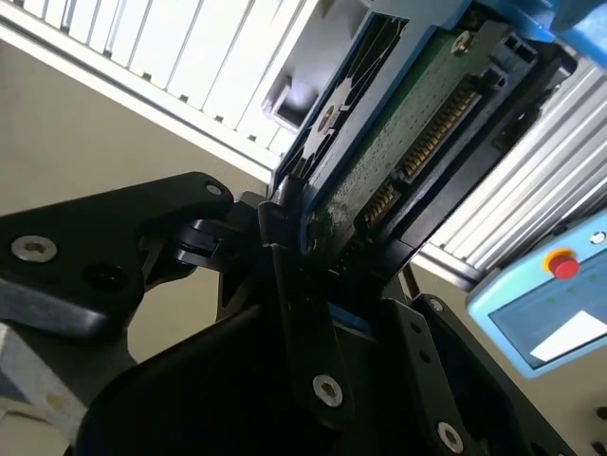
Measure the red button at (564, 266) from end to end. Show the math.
True span ~ 3.0 cm
Endpoints: (556, 256), (572, 277)
Span in the image = sqrt((572 - 556)**2 + (277 - 256)**2) = 26 px
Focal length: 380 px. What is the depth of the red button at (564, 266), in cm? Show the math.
Distance from the camera = focal length * true span / span in the image = 380 * 3.0 / 26 = 43.8 cm
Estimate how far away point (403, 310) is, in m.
0.103
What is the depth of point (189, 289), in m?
1.577
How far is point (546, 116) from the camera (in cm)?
39.3
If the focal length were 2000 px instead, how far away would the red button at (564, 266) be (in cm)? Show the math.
Distance from the camera = focal length * true span / span in the image = 2000 * 3.0 / 26 = 230.8 cm
